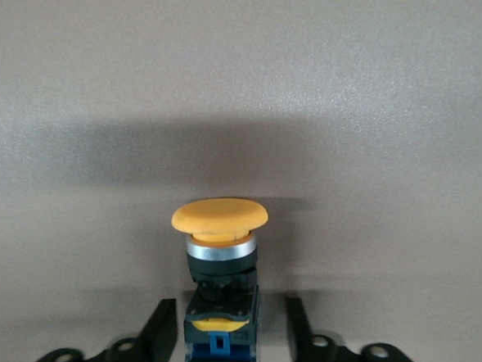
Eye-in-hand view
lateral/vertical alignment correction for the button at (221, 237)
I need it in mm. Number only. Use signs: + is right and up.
(-2, +48)
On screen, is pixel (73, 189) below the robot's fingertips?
no
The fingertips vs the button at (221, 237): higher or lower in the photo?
lower
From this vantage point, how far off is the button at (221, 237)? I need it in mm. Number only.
128
